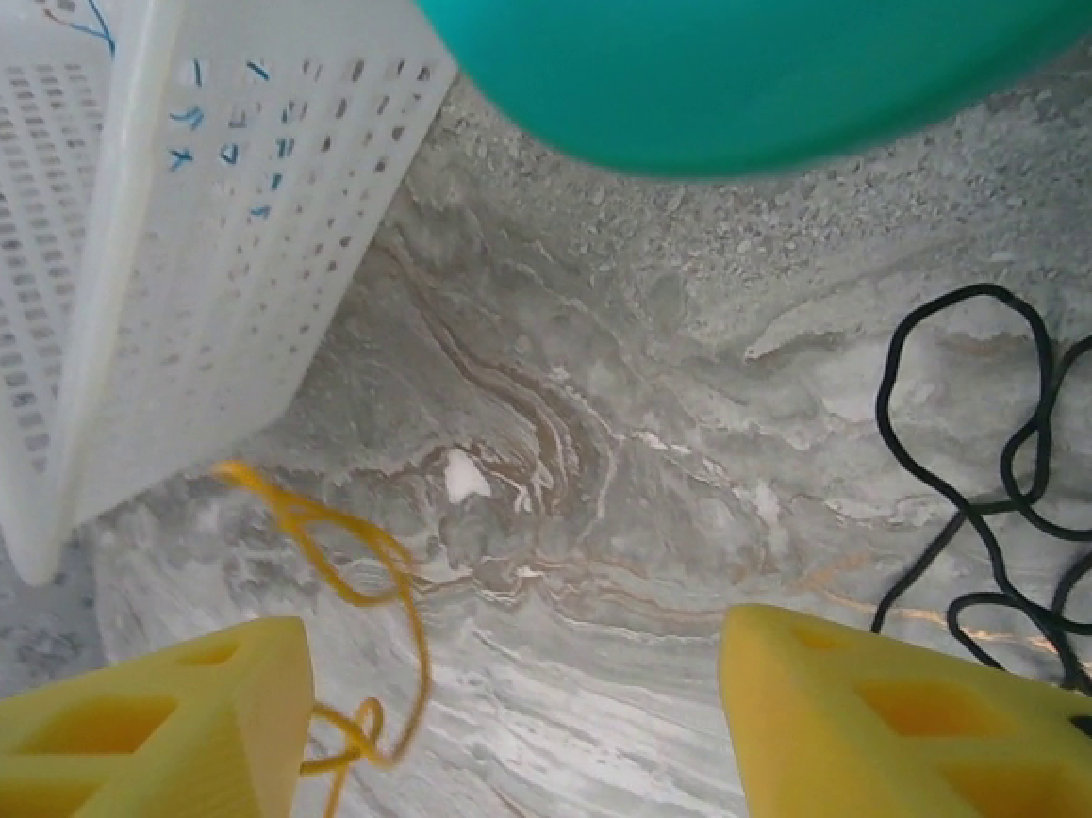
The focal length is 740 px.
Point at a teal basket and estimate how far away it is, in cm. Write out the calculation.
Position in the image: (657, 44)
Edges: (447, 45), (1068, 45)
Span in pixels = 1068 - 447 = 621 px
Physical span: about 4.5 cm
Distance = focal length * physical span / span in pixels = 740 * 4.5 / 621 = 5.4 cm
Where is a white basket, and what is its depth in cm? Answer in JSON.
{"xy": [140, 276], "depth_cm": 15.8}
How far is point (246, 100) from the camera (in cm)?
15.4
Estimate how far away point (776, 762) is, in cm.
7.7
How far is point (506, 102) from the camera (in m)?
0.06
